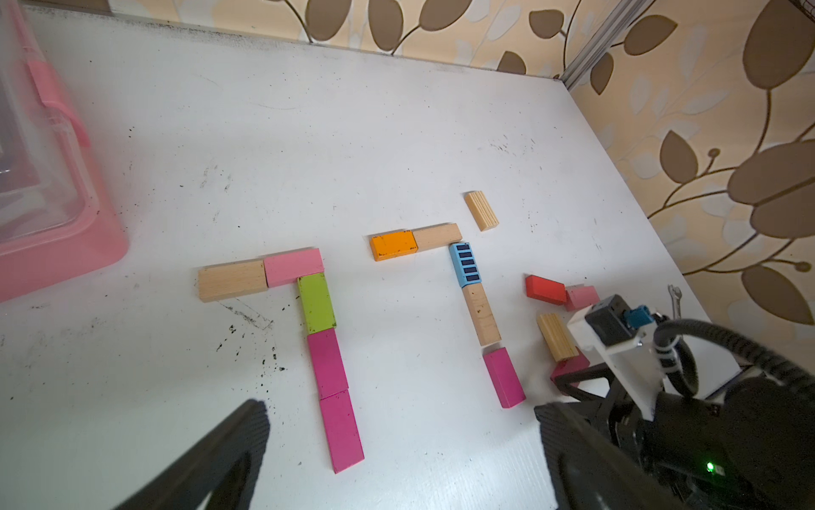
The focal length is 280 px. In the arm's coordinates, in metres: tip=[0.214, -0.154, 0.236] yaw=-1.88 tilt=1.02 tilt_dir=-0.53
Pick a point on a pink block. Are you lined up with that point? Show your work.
Pink block: at (335, 406)
Where the gripper would land, going straight down: (331, 421)
Error right in the image: about 0.002 m
Error up in the image: about 0.012 m
Image right, in the arm's axes = (cos(yaw), sin(yaw)) = (cos(-1.88), sin(-1.88)) = (-0.304, -0.953)
Image up, in the arm's axes = (-sin(yaw), cos(yaw)) = (0.953, -0.304)
Move = error right * image right + error up * image up = 0.002 * (-0.304, -0.953) + 0.012 * (0.953, -0.304) = (0.011, -0.006) m
Goal = tip + move = (0.214, -0.154) + (0.011, -0.006) = (0.225, -0.160) m
Distance to move = sqrt(0.011^2 + (-0.006)^2) = 0.013 m
Lined up (within 0.02 m)? 0.013 < 0.02, so yes
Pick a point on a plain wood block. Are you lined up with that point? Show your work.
Plain wood block: at (230, 280)
Where the gripper would land, going straight down: (331, 421)
Error right in the image: about -0.116 m
Error up in the image: about 0.117 m
Image right, in the arm's axes = (cos(yaw), sin(yaw)) = (cos(-1.88), sin(-1.88)) = (-0.304, -0.953)
Image up, in the arm's axes = (-sin(yaw), cos(yaw)) = (0.953, -0.304)
Move = error right * image right + error up * image up = -0.116 * (-0.304, -0.953) + 0.117 * (0.953, -0.304) = (0.147, 0.075) m
Goal = tip + move = (0.214, -0.154) + (0.147, 0.075) = (0.361, -0.079) m
Distance to move = sqrt(0.147^2 + 0.075^2) = 0.165 m
Lined up (within 0.02 m)? 0.165 >= 0.02, so no
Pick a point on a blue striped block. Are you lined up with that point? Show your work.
Blue striped block: at (468, 275)
Where the gripper would land, going straight down: (331, 421)
Error right in the image: about 0.162 m
Error up in the image: about 0.164 m
Image right, in the arm's axes = (cos(yaw), sin(yaw)) = (cos(-1.88), sin(-1.88)) = (-0.304, -0.953)
Image up, in the arm's axes = (-sin(yaw), cos(yaw)) = (0.953, -0.304)
Move = error right * image right + error up * image up = 0.162 * (-0.304, -0.953) + 0.164 * (0.953, -0.304) = (0.107, -0.204) m
Goal = tip + move = (0.214, -0.154) + (0.107, -0.204) = (0.321, -0.358) m
Distance to move = sqrt(0.107^2 + (-0.204)^2) = 0.230 m
Lined up (within 0.02 m)? 0.230 >= 0.02, so no
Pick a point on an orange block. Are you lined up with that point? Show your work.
Orange block: at (392, 245)
Where the gripper would land, going straight down: (331, 421)
Error right in the image: about 0.052 m
Error up in the image: about 0.186 m
Image right, in the arm's axes = (cos(yaw), sin(yaw)) = (cos(-1.88), sin(-1.88)) = (-0.304, -0.953)
Image up, in the arm's axes = (-sin(yaw), cos(yaw)) = (0.953, -0.304)
Move = error right * image right + error up * image up = 0.052 * (-0.304, -0.953) + 0.186 * (0.953, -0.304) = (0.161, -0.106) m
Goal = tip + move = (0.214, -0.154) + (0.161, -0.106) = (0.375, -0.260) m
Distance to move = sqrt(0.161^2 + (-0.106)^2) = 0.193 m
Lined up (within 0.02 m)? 0.193 >= 0.02, so no
